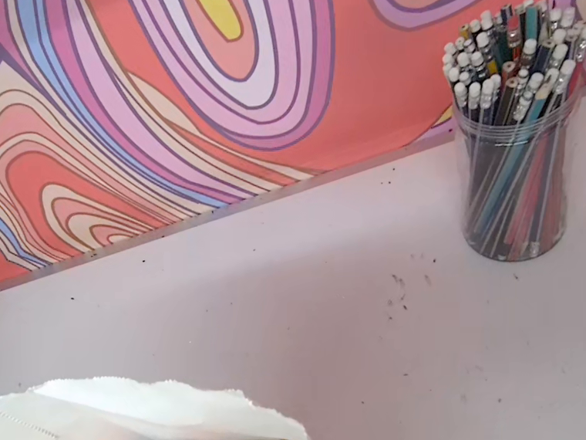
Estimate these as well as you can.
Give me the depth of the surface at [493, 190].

0.453 metres.

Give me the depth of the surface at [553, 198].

0.454 metres.

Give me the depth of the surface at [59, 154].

0.630 metres.

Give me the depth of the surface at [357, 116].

0.629 metres.

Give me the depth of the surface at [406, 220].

0.564 metres.

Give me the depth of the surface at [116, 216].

0.700 metres.

